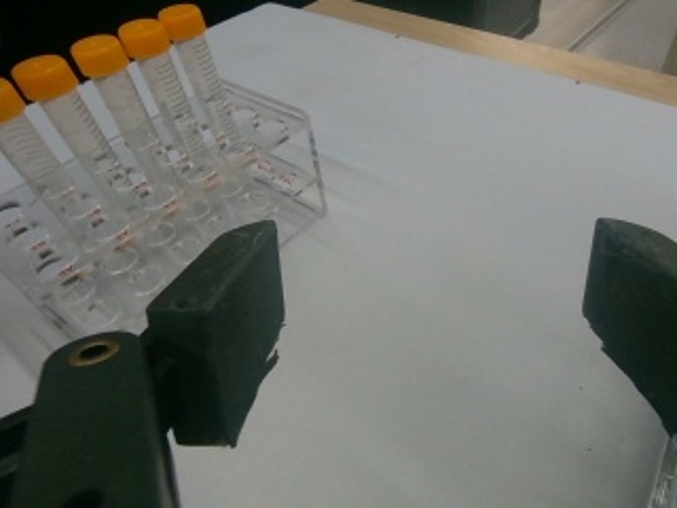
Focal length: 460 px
**Question:** Width of the orange cap @ <45, 79> please. I need it in centimetres. A rough figure will do.
**Answer:** 2 centimeters

**Question:** Work out how far the orange cap @ <45, 79> is from the camera's viewpoint. I need it in centimetres. A rough figure will do.
**Answer:** 19 centimeters

